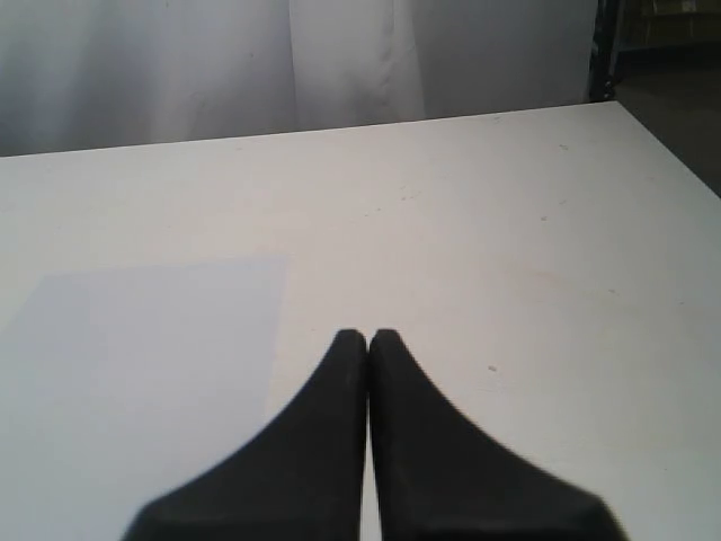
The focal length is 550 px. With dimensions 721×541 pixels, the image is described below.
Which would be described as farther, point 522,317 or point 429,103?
point 429,103

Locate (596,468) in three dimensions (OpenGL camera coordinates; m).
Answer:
(0.121, -0.114, -0.287)

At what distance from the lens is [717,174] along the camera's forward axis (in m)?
1.950

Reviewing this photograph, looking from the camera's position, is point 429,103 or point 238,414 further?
point 429,103

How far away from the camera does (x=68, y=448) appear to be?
32.3 centimetres

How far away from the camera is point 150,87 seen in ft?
2.416

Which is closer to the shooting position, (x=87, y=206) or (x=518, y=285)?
(x=518, y=285)

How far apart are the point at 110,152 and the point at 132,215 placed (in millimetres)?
165

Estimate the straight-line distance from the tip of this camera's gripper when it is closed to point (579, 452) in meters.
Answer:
0.223

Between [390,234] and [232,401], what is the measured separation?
0.198m

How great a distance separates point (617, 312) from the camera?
1.239 feet

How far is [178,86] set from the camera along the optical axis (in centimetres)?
73.7

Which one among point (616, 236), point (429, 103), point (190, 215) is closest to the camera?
point (616, 236)

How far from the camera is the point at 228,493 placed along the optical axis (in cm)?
5.9

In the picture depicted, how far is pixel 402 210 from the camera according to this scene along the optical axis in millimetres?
504

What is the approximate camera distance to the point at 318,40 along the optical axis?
2.301ft

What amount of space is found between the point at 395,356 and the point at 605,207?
1.422 ft

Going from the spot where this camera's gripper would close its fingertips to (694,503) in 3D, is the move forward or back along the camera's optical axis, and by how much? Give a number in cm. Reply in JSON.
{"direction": "forward", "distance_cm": 14.9}

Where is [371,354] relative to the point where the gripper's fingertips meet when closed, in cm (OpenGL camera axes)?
(0.1, 1.4, 1.7)

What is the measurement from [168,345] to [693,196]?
446mm

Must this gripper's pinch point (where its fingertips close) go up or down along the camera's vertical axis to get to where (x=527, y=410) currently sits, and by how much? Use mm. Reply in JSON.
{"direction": "down", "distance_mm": 60}

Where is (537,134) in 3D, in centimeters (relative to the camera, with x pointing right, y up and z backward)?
(19.4, 12.1, -60.6)

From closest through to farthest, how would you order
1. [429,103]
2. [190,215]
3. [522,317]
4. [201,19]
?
1. [522,317]
2. [190,215]
3. [201,19]
4. [429,103]

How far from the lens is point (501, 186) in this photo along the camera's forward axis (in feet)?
1.717

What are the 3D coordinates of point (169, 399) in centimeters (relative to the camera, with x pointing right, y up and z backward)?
(-11.8, -9.5, -34.6)

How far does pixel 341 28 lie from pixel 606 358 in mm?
516

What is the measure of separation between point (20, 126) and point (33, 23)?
0.143 m
